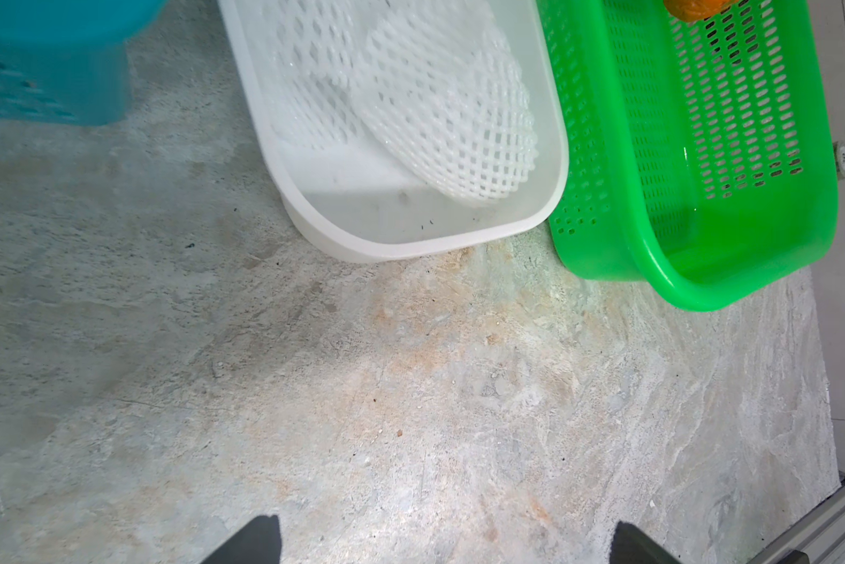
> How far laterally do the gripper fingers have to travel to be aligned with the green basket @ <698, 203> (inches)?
Right 10 inches.
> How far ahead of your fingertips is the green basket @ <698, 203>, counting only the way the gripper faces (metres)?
0.31 metres.
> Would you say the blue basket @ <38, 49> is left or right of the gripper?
Left.
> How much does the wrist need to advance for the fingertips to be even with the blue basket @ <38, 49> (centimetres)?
4 centimetres.
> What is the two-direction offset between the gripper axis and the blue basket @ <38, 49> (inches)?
Left 4 inches, up 4 inches.
